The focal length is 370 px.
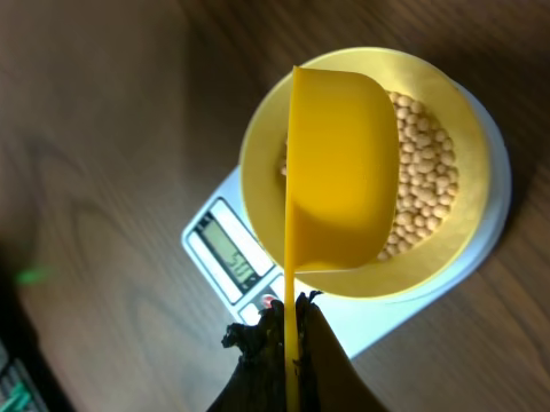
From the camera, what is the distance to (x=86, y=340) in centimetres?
38.5

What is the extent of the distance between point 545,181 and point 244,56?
0.22 meters

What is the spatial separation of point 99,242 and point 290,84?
275mm

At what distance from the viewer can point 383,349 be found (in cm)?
25.4

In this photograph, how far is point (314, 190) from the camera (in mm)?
93

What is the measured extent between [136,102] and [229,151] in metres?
0.11

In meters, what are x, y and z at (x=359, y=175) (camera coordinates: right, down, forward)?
(0.021, -0.008, 0.094)

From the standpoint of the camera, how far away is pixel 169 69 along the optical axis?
0.32 m

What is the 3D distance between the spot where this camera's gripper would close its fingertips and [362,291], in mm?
96

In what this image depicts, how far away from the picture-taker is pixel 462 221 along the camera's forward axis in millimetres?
165

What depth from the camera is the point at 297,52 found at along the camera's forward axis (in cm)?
27.0

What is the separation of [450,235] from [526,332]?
10.2cm

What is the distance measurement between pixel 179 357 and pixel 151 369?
3.7cm

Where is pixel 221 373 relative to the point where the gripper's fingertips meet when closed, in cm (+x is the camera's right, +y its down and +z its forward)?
(-4.6, 10.7, 21.9)

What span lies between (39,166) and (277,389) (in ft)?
1.42

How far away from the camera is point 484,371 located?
22.8 cm

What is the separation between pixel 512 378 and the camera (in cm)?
22.2

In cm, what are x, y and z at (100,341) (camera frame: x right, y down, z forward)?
(-17.6, 13.7, 37.7)

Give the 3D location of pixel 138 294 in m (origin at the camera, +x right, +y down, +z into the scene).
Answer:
(-0.128, 0.083, 0.350)

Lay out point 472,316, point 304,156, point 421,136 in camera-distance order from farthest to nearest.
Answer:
point 472,316 > point 421,136 > point 304,156

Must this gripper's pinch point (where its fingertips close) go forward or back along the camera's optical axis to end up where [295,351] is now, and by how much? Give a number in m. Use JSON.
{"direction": "back", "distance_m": 0.020}

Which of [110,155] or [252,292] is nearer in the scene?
[252,292]

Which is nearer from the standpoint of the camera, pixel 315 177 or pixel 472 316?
pixel 315 177

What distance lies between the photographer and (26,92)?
0.41m

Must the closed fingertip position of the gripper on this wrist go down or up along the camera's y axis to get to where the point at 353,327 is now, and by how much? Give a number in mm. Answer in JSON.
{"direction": "down", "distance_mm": 44}

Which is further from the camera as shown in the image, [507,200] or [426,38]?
[426,38]

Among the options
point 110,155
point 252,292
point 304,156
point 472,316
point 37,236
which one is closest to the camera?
point 304,156
